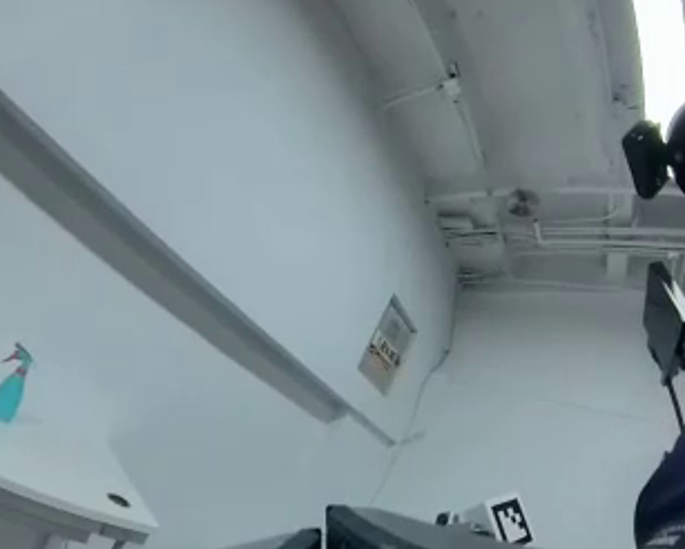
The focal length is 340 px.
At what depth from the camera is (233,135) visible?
4.338 feet

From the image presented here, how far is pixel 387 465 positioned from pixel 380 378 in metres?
0.773

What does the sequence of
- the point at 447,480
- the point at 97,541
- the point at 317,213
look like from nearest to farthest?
the point at 97,541
the point at 317,213
the point at 447,480

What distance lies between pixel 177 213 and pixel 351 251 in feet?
3.242

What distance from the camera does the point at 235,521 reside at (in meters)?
1.417

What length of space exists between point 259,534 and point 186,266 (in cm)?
156.7

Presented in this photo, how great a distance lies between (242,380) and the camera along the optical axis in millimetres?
1515

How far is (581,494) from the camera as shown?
1.552 meters

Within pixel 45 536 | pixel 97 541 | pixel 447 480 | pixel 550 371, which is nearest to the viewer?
pixel 45 536

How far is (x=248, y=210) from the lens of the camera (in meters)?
1.375

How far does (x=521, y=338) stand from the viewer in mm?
2540

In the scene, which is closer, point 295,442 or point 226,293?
point 226,293

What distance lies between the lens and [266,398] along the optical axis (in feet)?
5.319

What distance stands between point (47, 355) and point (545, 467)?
105.47 inches

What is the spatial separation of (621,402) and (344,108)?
2537 millimetres

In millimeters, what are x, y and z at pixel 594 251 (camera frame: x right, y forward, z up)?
(1903, 2297, 244)

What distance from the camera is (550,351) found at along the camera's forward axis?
2336 mm

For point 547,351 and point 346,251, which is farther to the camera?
point 547,351

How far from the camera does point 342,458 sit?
1.965m

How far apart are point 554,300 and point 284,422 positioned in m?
2.378

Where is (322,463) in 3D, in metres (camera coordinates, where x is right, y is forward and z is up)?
(-0.113, 1.855, -1.157)

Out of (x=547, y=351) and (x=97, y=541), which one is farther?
(x=547, y=351)

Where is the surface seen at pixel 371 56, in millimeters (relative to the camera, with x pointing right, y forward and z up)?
(189, 1974, 1342)
